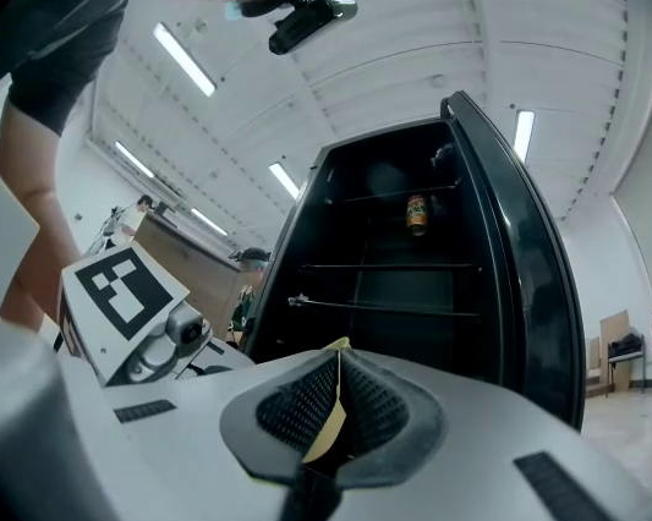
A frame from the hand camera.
Of the two, the spot at (x=312, y=184) and the spot at (x=223, y=115), which one is farther back?
Options: the spot at (x=223, y=115) | the spot at (x=312, y=184)

the spot at (x=223, y=115)

Identify whichever of the spot at (x=279, y=262) and the spot at (x=264, y=180) lies farther from the camera.
Options: the spot at (x=279, y=262) | the spot at (x=264, y=180)

the spot at (x=264, y=180)

What's the camera depth reading for the spot at (x=196, y=113)?
Options: 7.75 m | 2.20 m | 14.55 m | 4.13 m

2.20 m

